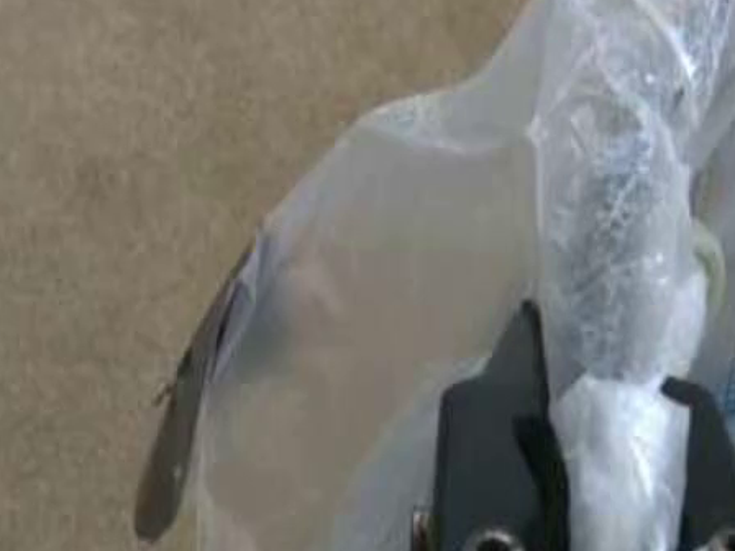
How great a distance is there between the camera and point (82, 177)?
0.49 metres

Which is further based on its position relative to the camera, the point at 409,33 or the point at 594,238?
the point at 409,33

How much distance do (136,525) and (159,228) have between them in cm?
13.6

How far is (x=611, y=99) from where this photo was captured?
0.412 feet

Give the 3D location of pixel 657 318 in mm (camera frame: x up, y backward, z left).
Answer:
(-5, -114, -43)

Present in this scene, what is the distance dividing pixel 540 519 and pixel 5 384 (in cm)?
38.1

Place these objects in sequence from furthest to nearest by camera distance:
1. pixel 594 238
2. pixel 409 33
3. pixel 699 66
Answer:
pixel 409 33 > pixel 699 66 > pixel 594 238

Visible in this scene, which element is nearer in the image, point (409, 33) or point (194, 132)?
point (194, 132)

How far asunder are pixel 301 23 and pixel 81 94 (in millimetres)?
156

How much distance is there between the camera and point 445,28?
637 millimetres

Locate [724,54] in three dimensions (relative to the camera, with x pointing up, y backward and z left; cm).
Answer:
(3.2, -14.8, -6.9)

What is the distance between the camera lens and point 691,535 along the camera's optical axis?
0.10m

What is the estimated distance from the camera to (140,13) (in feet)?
1.79

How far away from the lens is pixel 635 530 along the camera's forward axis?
3.81 inches

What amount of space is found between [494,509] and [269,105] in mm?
467

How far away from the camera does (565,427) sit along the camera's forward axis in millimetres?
108

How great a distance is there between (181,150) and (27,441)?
164mm

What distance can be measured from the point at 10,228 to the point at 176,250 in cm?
8.4

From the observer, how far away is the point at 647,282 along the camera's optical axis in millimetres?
115

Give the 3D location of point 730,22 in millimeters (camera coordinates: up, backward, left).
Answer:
(37, -148, -70)

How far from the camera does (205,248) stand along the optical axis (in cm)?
49.0

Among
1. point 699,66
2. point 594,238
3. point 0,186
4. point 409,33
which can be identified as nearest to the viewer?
point 594,238
